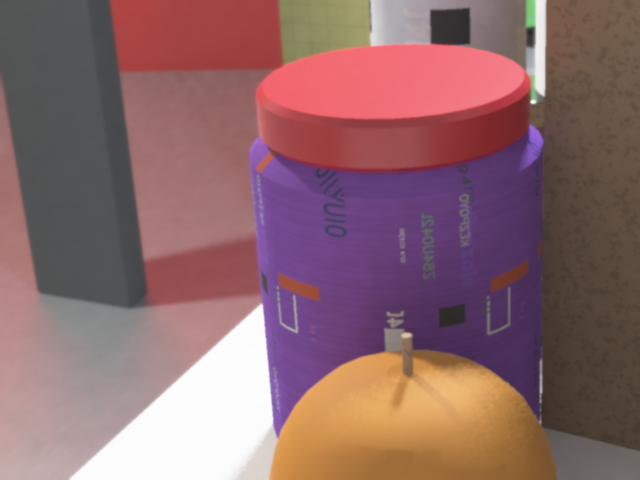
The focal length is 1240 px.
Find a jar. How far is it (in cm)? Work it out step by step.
Pixel: (398, 213)
Edges: (257, 245), (541, 228)
Span in pixels = √((541 − 257)² + (245 − 228)²) = 285 px
True span ≈ 8.1 cm
Distance from the camera = focal length × true span ÷ span in pixels = 1240 × 8.1 ÷ 285 = 35.2 cm
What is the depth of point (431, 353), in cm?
30.9
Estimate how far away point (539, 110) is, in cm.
48.4
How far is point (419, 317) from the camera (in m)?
0.34
